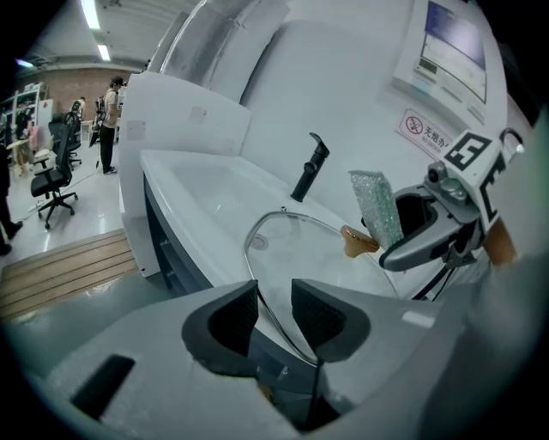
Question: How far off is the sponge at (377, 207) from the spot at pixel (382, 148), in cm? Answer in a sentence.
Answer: Between the spot at pixel (382, 148) and the sponge at (377, 207), the distance is 39.5cm.

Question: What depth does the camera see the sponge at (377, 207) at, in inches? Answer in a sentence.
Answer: The z-distance from the camera to the sponge at (377, 207) is 4.5in.

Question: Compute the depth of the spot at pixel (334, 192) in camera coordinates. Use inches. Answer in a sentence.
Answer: Looking through the camera, the spot at pixel (334, 192) is about 17.5in away.

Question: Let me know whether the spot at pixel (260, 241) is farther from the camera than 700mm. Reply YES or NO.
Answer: NO.

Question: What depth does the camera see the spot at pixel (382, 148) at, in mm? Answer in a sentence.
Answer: The estimated depth of the spot at pixel (382, 148) from the camera is 327mm.

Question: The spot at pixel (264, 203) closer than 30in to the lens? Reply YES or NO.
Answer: YES.

